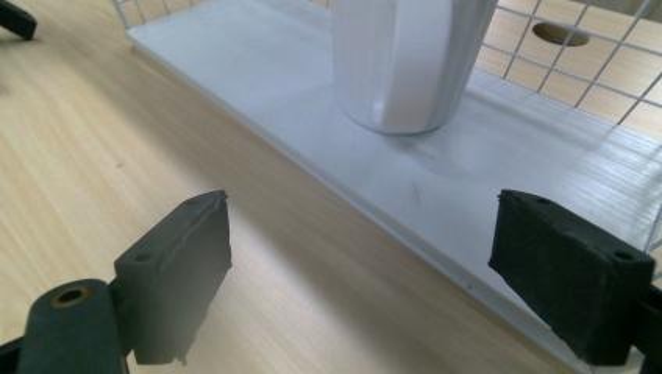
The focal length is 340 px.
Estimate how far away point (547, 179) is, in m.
0.183
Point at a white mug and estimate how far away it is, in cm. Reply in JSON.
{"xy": [437, 35], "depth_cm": 12.7}
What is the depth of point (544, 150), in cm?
19.8
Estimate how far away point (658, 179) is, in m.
0.183
